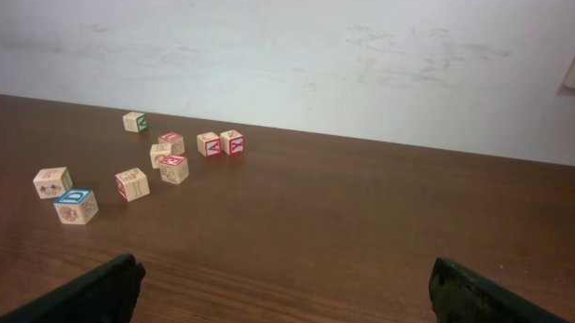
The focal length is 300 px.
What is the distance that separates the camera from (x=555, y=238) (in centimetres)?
38.0

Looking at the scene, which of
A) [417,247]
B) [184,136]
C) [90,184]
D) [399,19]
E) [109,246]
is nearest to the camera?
[109,246]

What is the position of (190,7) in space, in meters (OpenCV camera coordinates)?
(-0.184, -0.292, 0.568)

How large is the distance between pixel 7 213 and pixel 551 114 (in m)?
0.841

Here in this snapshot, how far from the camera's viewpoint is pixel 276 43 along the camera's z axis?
0.568m

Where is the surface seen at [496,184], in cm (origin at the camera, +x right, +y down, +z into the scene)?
(33.5, 3.8, 48.6)

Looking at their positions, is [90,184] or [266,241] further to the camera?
[90,184]

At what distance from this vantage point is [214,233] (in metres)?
0.356

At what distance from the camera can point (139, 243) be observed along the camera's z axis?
0.335 metres

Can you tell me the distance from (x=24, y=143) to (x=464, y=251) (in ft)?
2.329

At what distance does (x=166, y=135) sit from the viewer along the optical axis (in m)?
0.512

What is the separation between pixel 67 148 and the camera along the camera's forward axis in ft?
1.700

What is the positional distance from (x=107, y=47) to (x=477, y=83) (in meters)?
0.735

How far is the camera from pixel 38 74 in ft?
2.287

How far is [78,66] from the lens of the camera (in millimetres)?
668

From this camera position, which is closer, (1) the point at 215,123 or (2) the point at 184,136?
(2) the point at 184,136

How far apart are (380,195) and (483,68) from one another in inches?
11.91

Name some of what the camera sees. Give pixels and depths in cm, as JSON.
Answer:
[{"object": "white wall", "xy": [361, 59], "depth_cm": 55.4}, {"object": "blue-faced block", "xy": [75, 206], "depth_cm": 34.1}]
